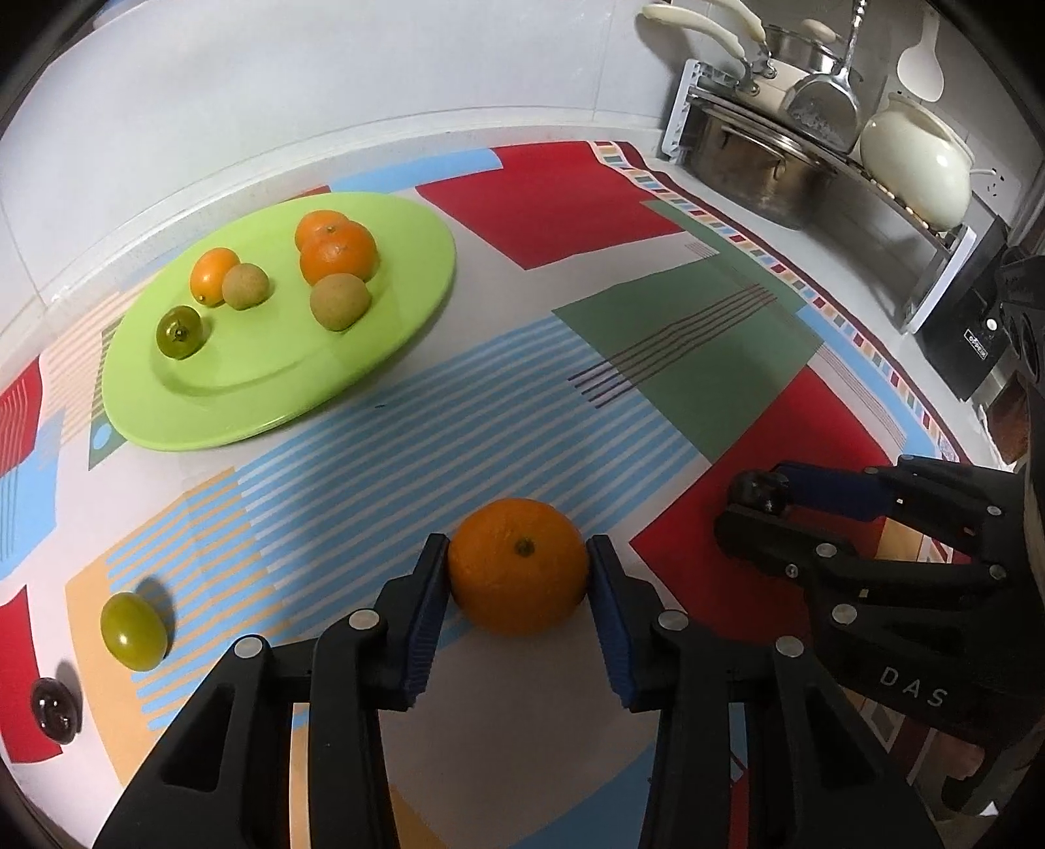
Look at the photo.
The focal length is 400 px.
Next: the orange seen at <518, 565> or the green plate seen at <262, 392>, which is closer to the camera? orange
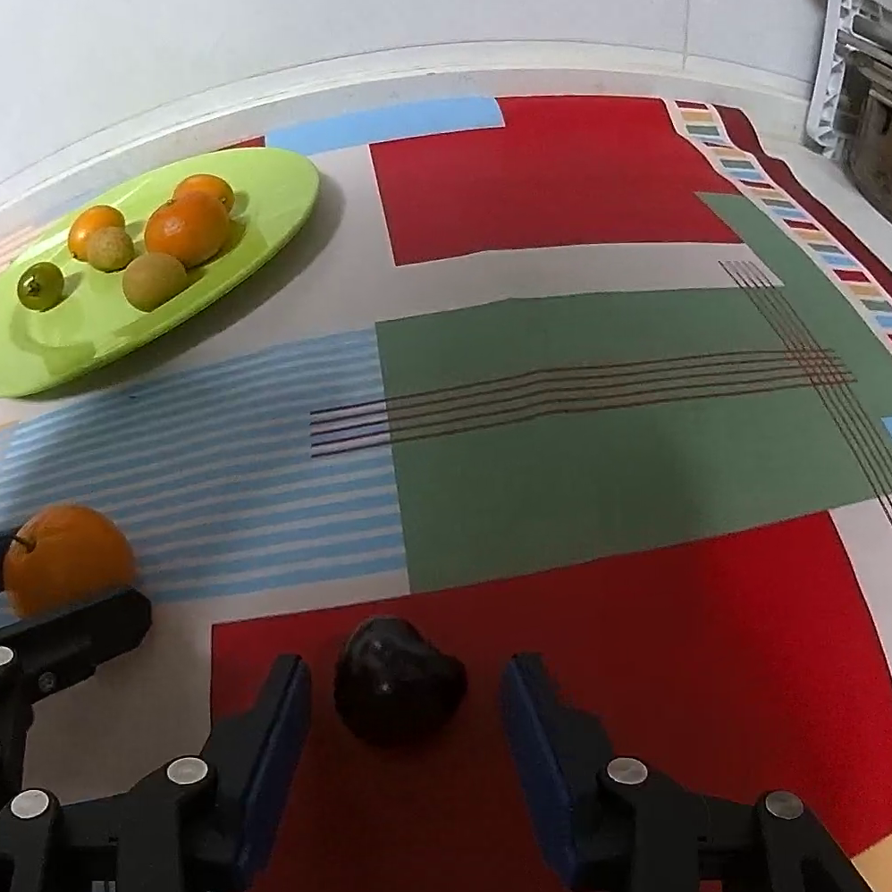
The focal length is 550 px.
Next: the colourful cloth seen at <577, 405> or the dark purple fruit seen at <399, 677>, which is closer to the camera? dark purple fruit
